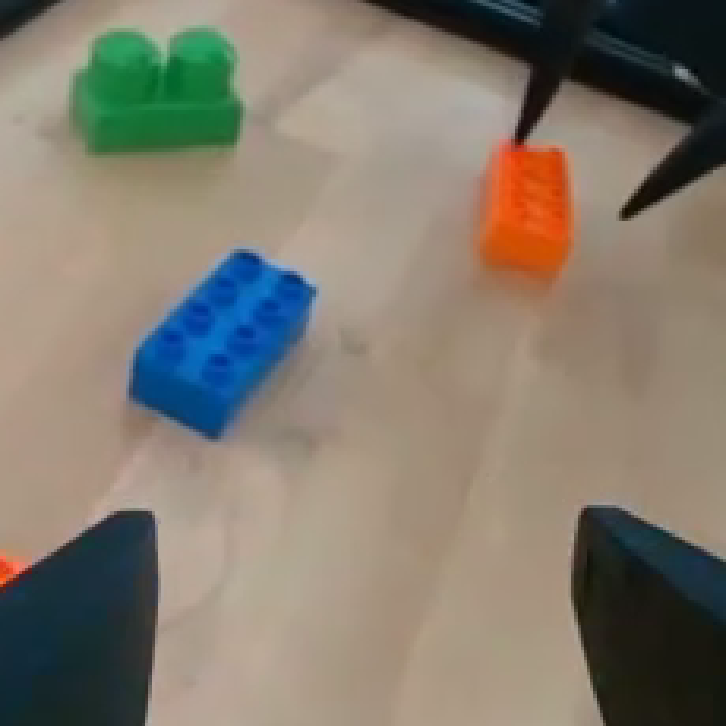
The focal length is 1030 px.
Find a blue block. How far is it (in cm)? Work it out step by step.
Location: (235, 326)
Opposite edges: (177, 305), (265, 377)
Size in the image = sqrt((265 - 177)^2 + (377 - 305)^2) = 114 px
True size ≈ 3.4 cm
Distance = focal length * true size / size in the image = 1030 * 3.4 / 114 = 30.7 cm
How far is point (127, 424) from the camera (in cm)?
30.4
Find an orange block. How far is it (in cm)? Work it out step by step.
Location: (528, 197)
Opposite edges: (483, 204), (574, 215)
Size in the image = sqrt((574 - 483)^2 + (215 - 204)^2) = 92 px
True size ≈ 3.5 cm
Distance = focal length * true size / size in the image = 1030 * 3.5 / 92 = 39.2 cm
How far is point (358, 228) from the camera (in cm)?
39.7
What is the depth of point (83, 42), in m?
0.453
